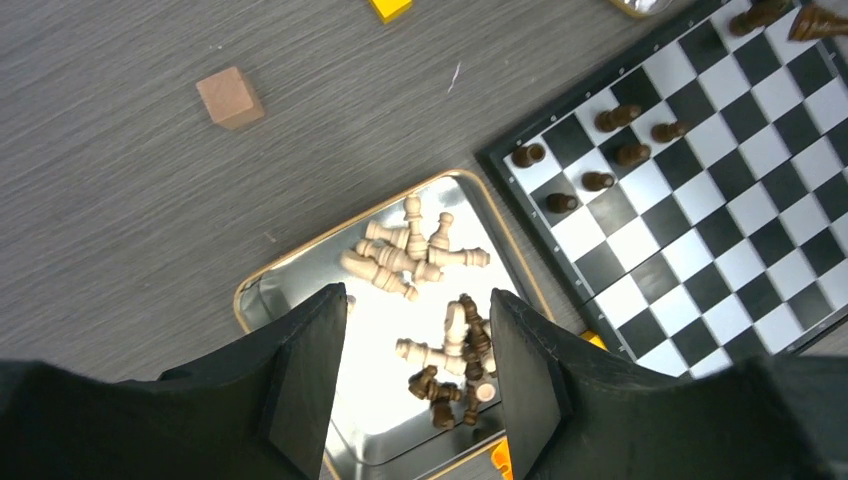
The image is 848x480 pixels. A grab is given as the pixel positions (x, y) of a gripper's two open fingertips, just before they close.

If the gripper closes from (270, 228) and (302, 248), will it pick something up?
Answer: No

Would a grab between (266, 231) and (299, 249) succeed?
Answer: No

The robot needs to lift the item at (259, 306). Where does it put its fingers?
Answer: [[242, 263], [281, 286]]

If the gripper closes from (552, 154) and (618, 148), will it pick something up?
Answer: No

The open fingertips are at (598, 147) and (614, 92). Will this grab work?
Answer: Yes

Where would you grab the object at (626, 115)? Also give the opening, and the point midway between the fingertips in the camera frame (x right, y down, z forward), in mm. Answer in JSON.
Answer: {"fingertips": [[577, 114], [643, 124]], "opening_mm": 51, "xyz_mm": [137, -89, 315]}

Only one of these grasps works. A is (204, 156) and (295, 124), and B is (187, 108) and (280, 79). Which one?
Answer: B

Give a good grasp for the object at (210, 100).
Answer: [[205, 118], [271, 88]]

